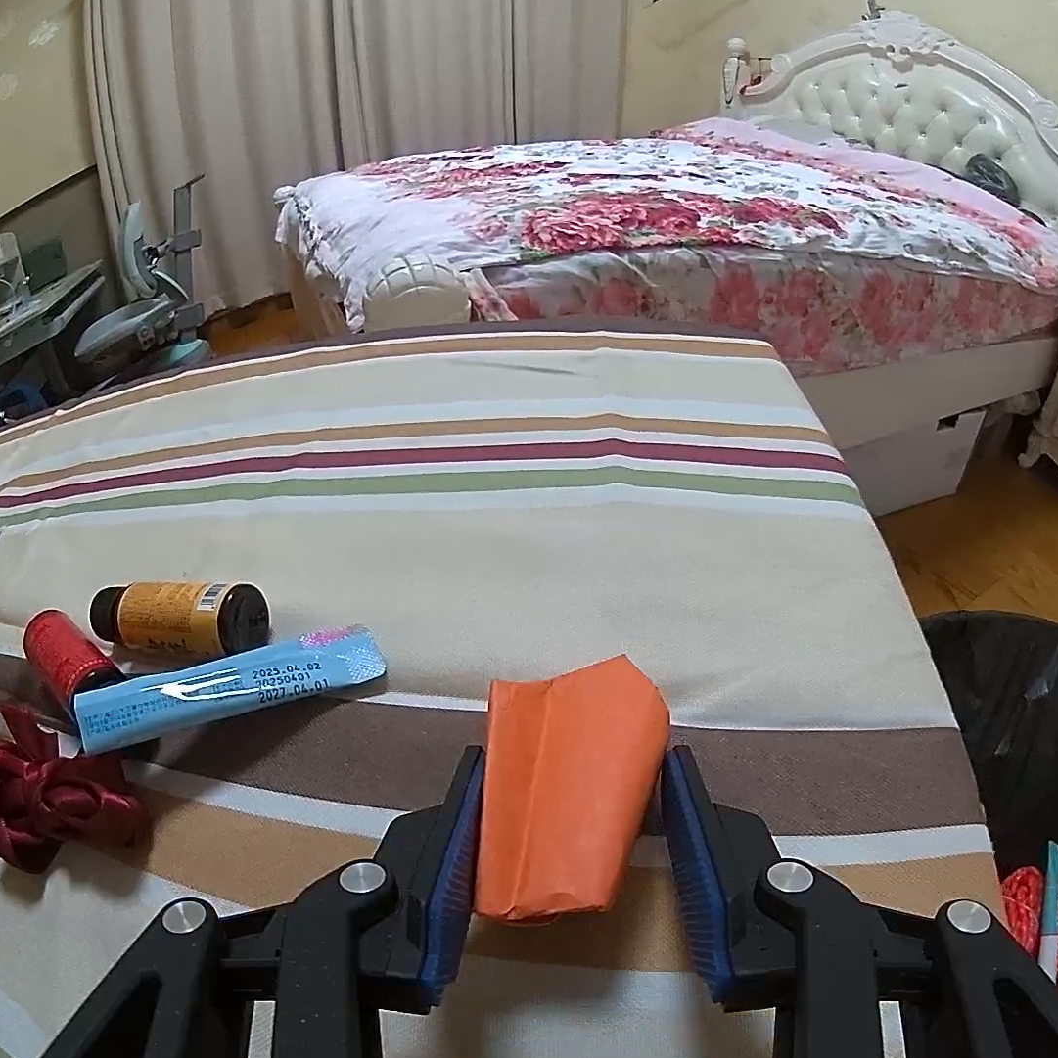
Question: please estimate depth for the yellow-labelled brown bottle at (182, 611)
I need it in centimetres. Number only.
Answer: 15.1

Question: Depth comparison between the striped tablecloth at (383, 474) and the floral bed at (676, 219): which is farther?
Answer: floral bed

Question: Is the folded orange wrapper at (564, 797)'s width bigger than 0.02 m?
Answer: yes

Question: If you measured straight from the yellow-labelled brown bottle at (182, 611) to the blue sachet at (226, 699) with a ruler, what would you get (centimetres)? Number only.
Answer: 3.8

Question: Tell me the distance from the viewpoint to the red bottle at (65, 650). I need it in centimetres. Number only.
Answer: 14.0

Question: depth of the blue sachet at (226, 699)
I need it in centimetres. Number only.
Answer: 13.6

